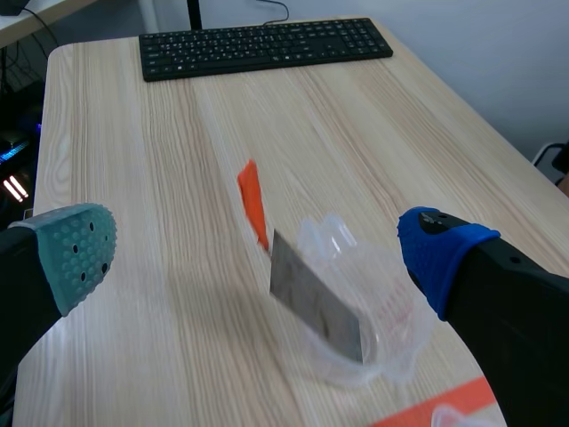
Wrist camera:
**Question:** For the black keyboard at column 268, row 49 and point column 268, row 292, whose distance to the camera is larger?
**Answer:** the black keyboard at column 268, row 49

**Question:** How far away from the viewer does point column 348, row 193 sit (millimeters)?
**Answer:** roughly 417mm

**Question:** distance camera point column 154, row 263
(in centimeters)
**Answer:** roughly 34.3cm

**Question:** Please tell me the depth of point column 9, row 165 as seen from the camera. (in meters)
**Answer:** roughly 0.748m

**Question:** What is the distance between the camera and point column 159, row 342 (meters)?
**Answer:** roughly 0.298m

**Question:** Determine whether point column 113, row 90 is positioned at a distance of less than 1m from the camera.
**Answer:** yes

